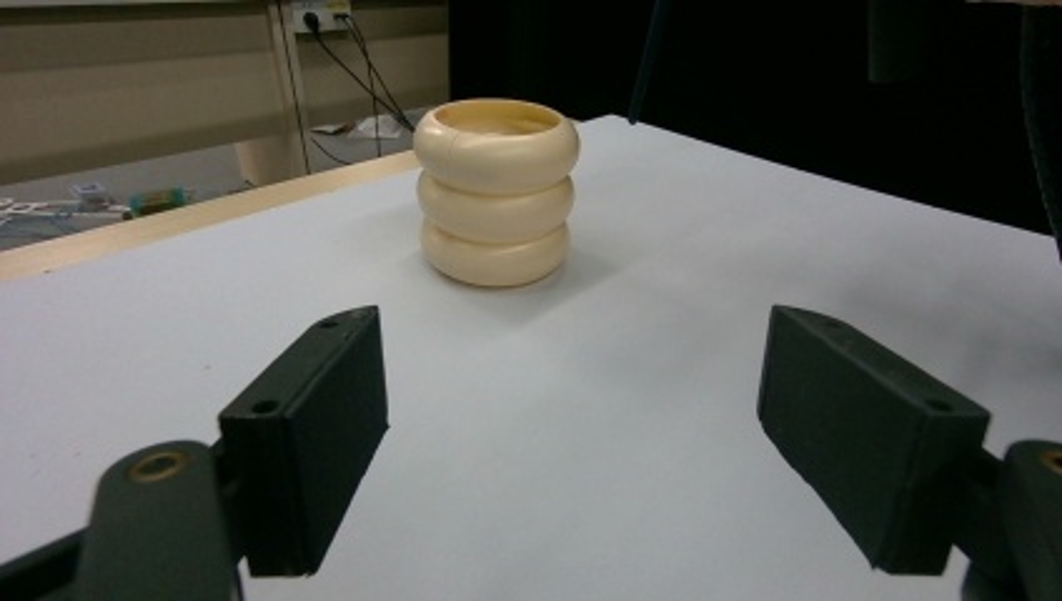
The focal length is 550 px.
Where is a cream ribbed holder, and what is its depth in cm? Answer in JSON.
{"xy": [497, 143], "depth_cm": 30.0}
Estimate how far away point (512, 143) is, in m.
0.30
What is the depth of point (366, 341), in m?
0.09
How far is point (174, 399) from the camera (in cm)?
26.0
